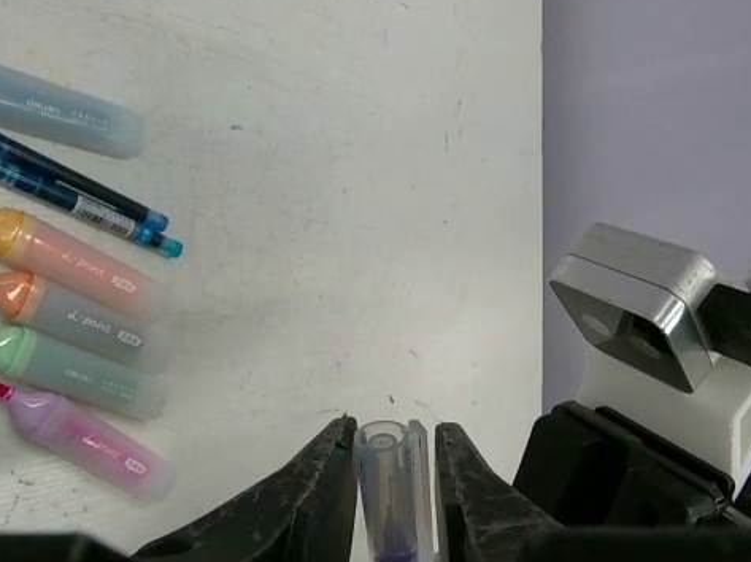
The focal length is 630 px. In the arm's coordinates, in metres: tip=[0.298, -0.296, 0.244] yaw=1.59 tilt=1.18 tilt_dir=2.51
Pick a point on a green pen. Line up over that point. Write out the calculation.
Green pen: pixel (15, 351)
Spot straight below the gripper: (2, 387)
Error right in the image: about 0.003 m
Error up in the image: about 0.016 m
Image right, in the arm's axes = (cos(yaw), sin(yaw)) = (cos(1.59), sin(1.59)) = (-0.019, 1.000)
Image up, in the arm's axes = (-sin(yaw), cos(yaw)) = (-1.000, -0.019)
Move = error right * image right + error up * image up = 0.003 * (-0.019, 1.000) + 0.016 * (-1.000, -0.019) = (-0.016, 0.003) m
Target = tip + move = (0.298, -0.296) + (-0.016, 0.003) = (0.282, -0.293) m
Distance to move = sqrt((-0.016)^2 + 0.003^2) = 0.016 m
Lined up before moving (within 0.02 m)? 0.016 < 0.02, so yes
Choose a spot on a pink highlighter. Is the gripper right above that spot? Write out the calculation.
Pink highlighter: pixel (54, 423)
Spot straight below the gripper: (2, 387)
Error right in the image: about 0.019 m
Error up in the image: about -0.018 m
Image right, in the arm's axes = (cos(yaw), sin(yaw)) = (cos(1.59), sin(1.59)) = (-0.019, 1.000)
Image up, in the arm's axes = (-sin(yaw), cos(yaw)) = (-1.000, -0.019)
Move = error right * image right + error up * image up = 0.019 * (-0.019, 1.000) + (-0.018) * (-1.000, -0.019) = (0.018, 0.019) m
Target = tip + move = (0.298, -0.296) + (0.018, 0.019) = (0.316, -0.277) m
Distance to move = sqrt(0.018^2 + 0.019^2) = 0.026 m
Lined up (within 0.02 m)? 0.026 >= 0.02, so no
